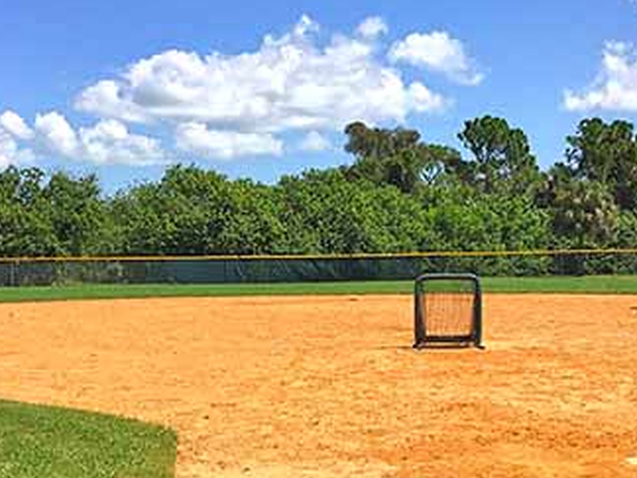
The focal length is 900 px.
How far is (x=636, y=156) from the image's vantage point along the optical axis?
76.9 m

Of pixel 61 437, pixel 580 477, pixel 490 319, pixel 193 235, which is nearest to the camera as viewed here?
pixel 580 477

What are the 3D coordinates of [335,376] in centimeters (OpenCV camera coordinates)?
(22, 180, 1166)

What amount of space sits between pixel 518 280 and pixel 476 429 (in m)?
31.7

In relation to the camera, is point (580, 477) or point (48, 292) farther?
point (48, 292)

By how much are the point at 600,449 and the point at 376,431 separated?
200cm

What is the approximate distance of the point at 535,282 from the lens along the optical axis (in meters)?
37.3

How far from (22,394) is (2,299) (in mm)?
21585

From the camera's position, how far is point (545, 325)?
18461 mm

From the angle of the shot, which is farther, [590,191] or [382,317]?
[590,191]

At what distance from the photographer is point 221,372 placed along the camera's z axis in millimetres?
12156

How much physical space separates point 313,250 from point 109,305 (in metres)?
17.6

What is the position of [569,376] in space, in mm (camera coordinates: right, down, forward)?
(3167, 1741, 11252)

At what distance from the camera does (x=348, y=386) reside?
10.8 m

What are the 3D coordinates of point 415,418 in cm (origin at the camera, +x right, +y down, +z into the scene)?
(96, 177, 878)

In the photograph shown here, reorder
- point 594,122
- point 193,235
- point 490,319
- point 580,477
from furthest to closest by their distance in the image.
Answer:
point 594,122 > point 193,235 > point 490,319 > point 580,477

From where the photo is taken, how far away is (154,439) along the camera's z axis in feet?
25.8

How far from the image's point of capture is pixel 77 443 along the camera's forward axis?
7.61 m

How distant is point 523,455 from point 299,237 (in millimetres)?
37280

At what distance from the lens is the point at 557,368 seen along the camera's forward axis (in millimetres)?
11970

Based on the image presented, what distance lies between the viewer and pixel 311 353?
1429 cm

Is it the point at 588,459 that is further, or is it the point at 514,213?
the point at 514,213

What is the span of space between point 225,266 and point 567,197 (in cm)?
2180
